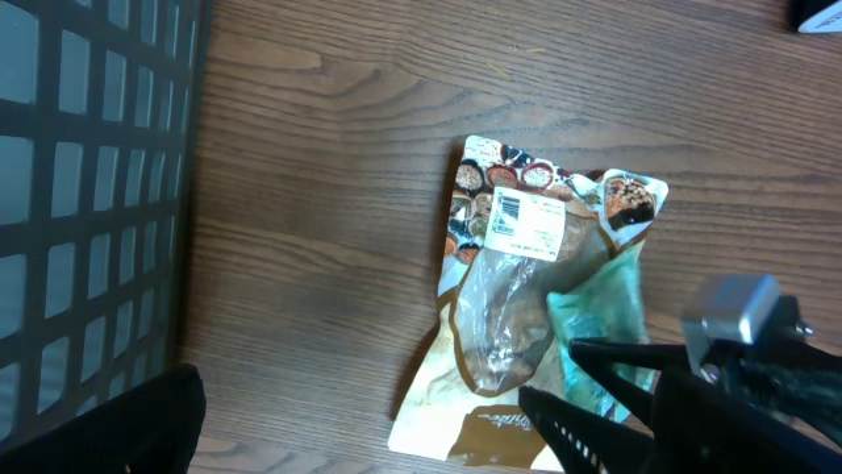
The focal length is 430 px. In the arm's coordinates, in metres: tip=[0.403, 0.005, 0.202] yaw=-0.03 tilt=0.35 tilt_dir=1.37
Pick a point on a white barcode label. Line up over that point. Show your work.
White barcode label: pixel (524, 232)
Spot straight below the gripper: (404, 253)
Error right in the picture ≈ 0.077 m
Error up in the picture ≈ 0.017 m
Picture right, in the arm's axes = (cos(yaw), sin(yaw)) = (cos(-0.03), sin(-0.03)) = (1.000, -0.030)
Picture up, in the arm's axes = (-sin(yaw), cos(yaw)) = (0.030, 1.000)
Move = error right × picture right + error up × picture up = 0.077 × (1.000, -0.030) + 0.017 × (0.030, 1.000) = (0.078, 0.015) m
New position = tip + move = (0.403, 0.005) + (0.078, 0.015) = (0.481, 0.020) m
Distance to move = √(0.078² + 0.015²) = 0.079 m
Already lined up (within 0.02 m)? 0.079 ≥ 0.02, so no
